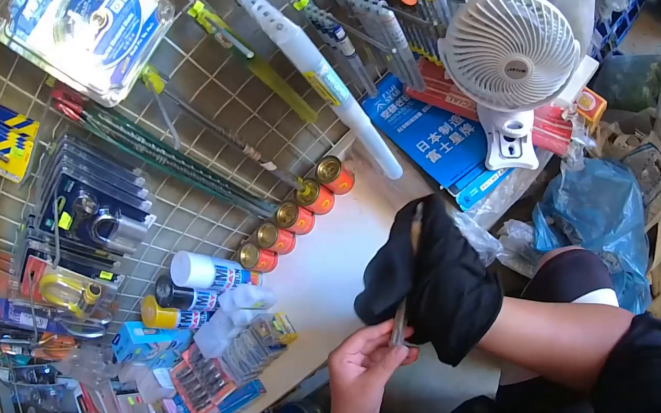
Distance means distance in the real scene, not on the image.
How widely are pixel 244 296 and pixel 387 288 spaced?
1.135ft

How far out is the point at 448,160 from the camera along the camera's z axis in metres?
0.507

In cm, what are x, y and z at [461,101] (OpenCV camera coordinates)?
(23.4, -19.1, 52.4)

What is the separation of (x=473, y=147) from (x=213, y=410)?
31.43 inches

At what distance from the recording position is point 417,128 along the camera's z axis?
56.4 centimetres

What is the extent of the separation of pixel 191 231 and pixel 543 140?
65.6 centimetres

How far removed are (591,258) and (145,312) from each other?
2.495 feet

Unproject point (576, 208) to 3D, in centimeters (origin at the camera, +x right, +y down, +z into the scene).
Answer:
(50.1, 0.5, 51.9)

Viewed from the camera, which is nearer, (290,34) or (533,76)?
(290,34)

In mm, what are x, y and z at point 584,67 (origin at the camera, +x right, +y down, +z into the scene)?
(523, -295, 469)

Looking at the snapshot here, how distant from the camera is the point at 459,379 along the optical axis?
76.3 cm

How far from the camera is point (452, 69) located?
38.8 centimetres

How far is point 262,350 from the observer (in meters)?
0.576

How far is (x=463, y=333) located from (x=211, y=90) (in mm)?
447

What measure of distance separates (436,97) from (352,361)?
46.3 cm

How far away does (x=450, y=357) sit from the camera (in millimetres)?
309

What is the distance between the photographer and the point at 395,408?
783 millimetres

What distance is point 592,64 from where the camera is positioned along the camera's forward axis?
1.515ft

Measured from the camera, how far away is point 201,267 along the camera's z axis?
0.532 m
